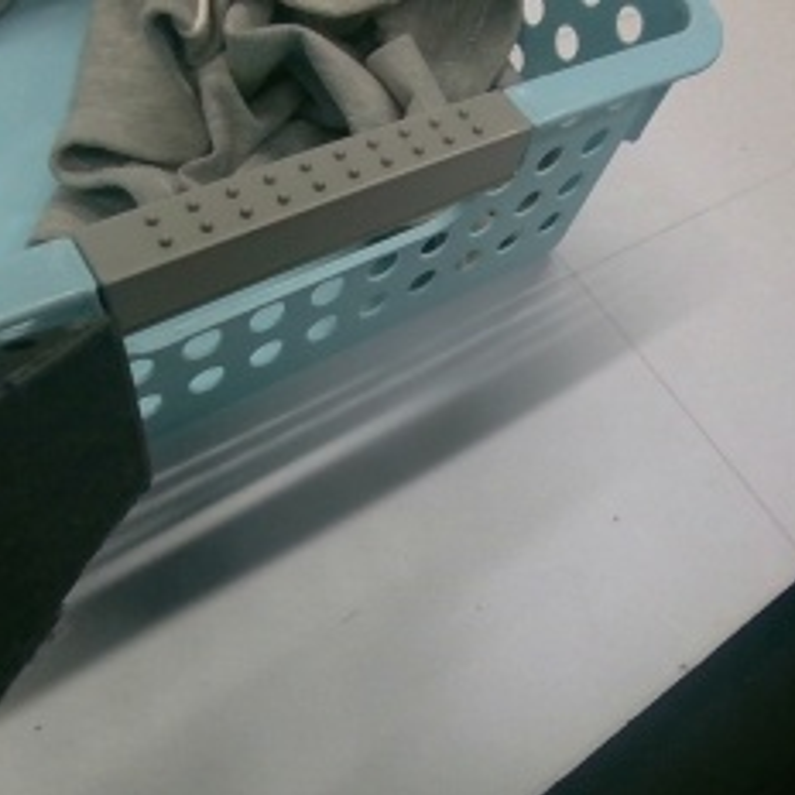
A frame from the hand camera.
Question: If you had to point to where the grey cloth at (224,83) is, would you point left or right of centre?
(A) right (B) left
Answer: (B)

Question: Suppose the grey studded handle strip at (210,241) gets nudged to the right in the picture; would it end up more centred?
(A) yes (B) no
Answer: (A)

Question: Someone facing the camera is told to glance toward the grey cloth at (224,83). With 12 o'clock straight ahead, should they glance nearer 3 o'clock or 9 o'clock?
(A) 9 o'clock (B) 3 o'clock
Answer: (B)

